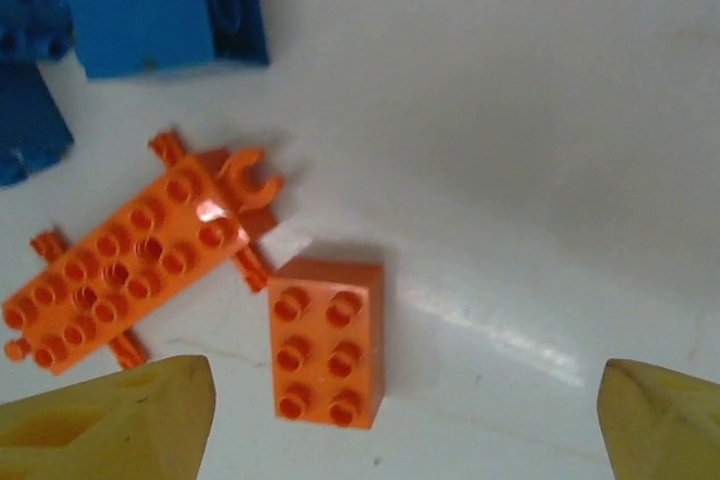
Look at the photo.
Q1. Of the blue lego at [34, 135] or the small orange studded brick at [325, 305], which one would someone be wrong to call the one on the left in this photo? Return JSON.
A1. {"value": "the small orange studded brick"}

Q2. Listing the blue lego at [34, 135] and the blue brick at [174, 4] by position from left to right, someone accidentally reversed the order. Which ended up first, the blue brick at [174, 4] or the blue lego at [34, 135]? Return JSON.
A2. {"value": "the blue brick"}

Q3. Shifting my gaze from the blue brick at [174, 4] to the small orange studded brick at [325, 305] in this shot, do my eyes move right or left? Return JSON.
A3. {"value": "right"}

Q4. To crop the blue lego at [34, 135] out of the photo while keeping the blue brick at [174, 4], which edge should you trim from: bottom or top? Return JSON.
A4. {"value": "bottom"}

